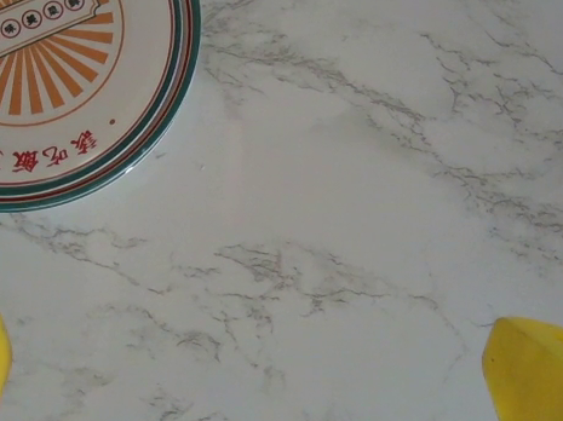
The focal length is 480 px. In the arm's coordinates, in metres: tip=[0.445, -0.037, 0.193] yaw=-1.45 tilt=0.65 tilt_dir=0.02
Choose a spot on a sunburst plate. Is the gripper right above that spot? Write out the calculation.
Sunburst plate: pixel (15, 48)
Spot straight below the gripper: (225, 283)
Gap right in the image ≈ -0.120 m
Gap up in the image ≈ 0.127 m
Image right, in the arm's axes = (cos(yaw), sin(yaw)) = (cos(-1.45), sin(-1.45)) = (0.121, -0.993)
Image up, in the arm's axes = (-sin(yaw), cos(yaw)) = (0.993, 0.121)
Move = gap right · image right + gap up · image up = -0.120 · (0.121, -0.993) + 0.127 · (0.993, 0.121) = (0.112, 0.135) m
Goal = tip + move = (0.445, -0.037) + (0.112, 0.135) = (0.557, 0.098) m
Length of the move = √(0.112² + 0.135²) = 0.175 m
Lined up (within 0.02 m)? 0.175 ≥ 0.02, so no
